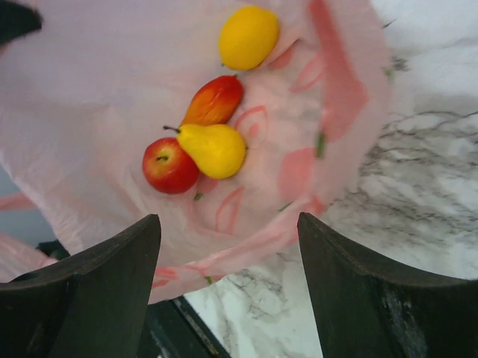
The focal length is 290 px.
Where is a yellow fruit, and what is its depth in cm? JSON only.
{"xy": [216, 145], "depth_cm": 35.8}
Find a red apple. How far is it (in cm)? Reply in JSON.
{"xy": [169, 169], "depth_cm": 37.4}
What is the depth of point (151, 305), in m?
0.482
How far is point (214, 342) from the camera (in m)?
0.384
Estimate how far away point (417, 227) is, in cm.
25.1
